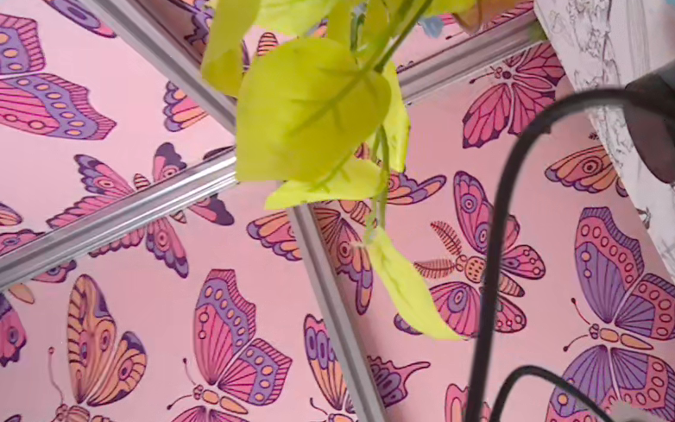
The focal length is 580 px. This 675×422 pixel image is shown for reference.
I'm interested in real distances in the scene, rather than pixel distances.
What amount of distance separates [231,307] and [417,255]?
0.262 metres

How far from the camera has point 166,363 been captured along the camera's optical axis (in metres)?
0.856

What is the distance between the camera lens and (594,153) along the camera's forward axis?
0.741 meters

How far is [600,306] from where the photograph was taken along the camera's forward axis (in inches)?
27.25

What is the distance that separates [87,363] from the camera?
2.922 feet

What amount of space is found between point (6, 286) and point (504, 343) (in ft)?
2.289

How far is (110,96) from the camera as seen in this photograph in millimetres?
706

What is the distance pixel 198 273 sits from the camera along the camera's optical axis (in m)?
0.874

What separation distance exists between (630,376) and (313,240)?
0.442 m

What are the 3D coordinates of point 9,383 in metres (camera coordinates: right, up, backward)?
(-0.431, -0.223, -0.920)

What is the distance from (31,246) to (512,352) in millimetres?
671

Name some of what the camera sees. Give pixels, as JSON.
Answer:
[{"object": "black cable", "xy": [482, 349]}]

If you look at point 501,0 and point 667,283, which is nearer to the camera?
point 501,0

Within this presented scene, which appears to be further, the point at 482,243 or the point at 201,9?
the point at 482,243

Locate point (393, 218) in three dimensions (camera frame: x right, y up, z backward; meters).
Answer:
(0.082, -0.010, -0.808)

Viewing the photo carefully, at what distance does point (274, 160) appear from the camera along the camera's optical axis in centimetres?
16.5

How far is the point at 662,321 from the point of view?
2.174 ft
